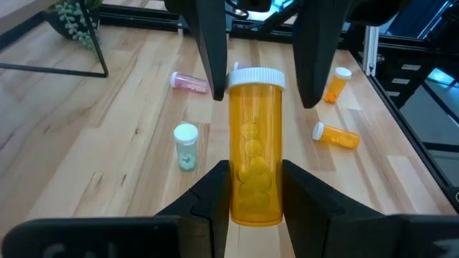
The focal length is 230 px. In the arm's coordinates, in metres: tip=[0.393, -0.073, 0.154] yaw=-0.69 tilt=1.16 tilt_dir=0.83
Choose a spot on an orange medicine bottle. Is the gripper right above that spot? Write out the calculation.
Orange medicine bottle: at (255, 143)
Spot straight below the gripper: (253, 171)
Error right in the image ≈ -0.003 m
Error up in the image ≈ -0.003 m
Image right, in the arm's axes = (cos(yaw), sin(yaw)) = (cos(-0.69), sin(-0.69)) = (0.771, -0.637)
Image up, in the arm's axes = (-sin(yaw), cos(yaw)) = (0.637, 0.771)
Move = error right × image right + error up × image up = -0.003 × (0.771, -0.637) + (-0.003) × (0.637, 0.771) = (-0.004, 0.000) m
Goal = tip + move = (0.393, -0.073) + (-0.004, 0.000) = (0.389, -0.073) m
Distance to move = √((-0.004)² + 0.000²) = 0.004 m
Lined up (within 0.02 m)? 0.004 < 0.02, so yes
